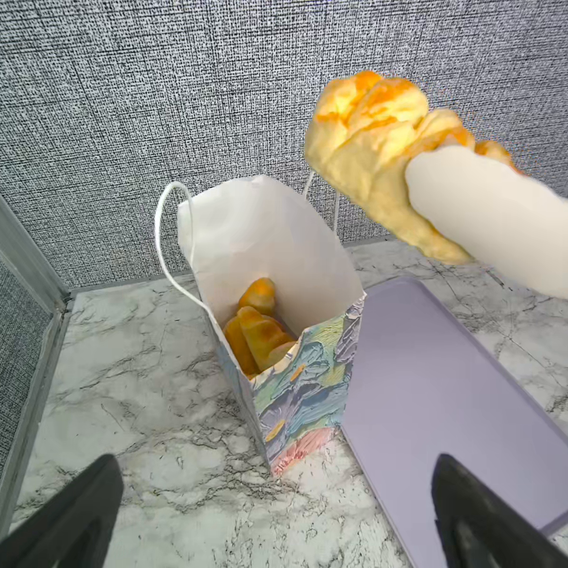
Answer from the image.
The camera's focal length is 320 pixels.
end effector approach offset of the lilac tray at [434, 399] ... 283 millimeters
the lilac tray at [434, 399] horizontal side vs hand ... right
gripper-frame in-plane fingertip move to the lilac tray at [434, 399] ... 240 millimeters to the right, 251 millimeters down
